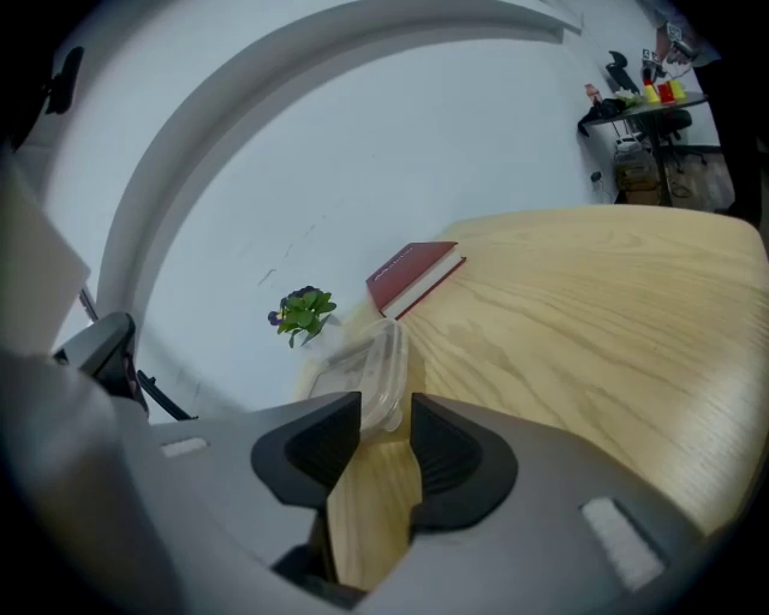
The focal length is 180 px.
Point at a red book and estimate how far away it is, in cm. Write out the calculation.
Pixel: (417, 268)
Edge pixels: (375, 304), (449, 241)
Size in pixels = sqrt((449 - 375)^2 + (304 - 241)^2) = 97 px
Actual size ≈ 17.4 cm
Distance = focal length * actual size / size in pixels = 180 * 17.4 / 97 = 32.3 cm
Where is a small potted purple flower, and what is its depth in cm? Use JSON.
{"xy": [303, 310], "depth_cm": 26.8}
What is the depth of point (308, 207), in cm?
42.5
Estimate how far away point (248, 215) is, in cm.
39.6
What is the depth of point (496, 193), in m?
0.50
